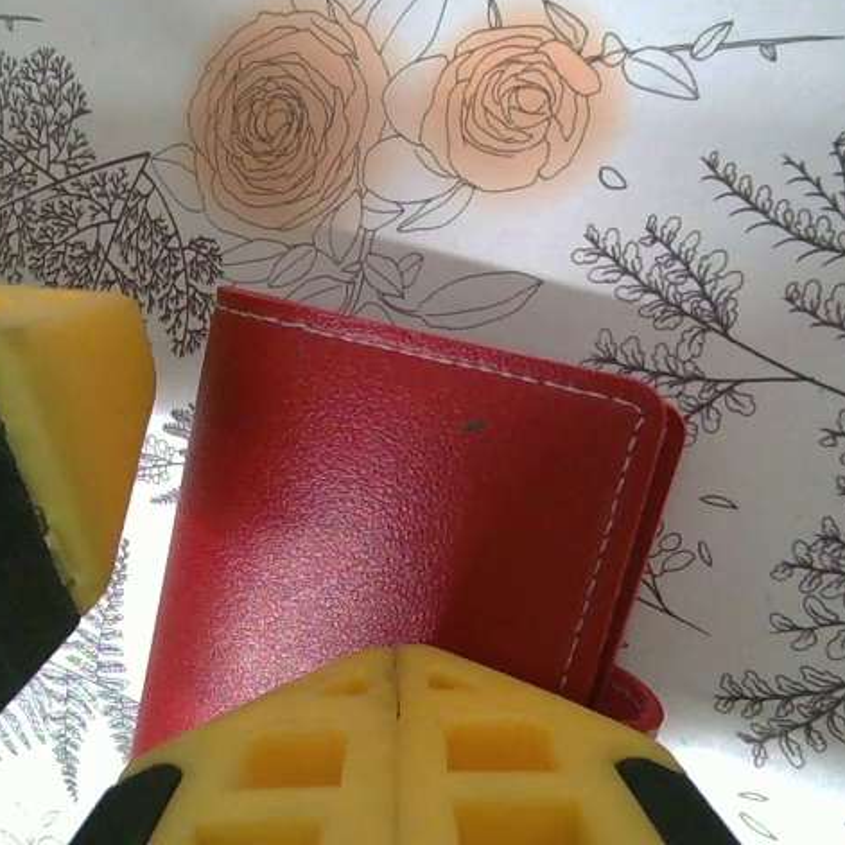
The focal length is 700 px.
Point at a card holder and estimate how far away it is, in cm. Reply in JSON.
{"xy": [402, 497], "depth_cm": 9.7}
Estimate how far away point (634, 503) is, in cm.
9.0
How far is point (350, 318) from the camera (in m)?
0.100
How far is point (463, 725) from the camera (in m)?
0.070
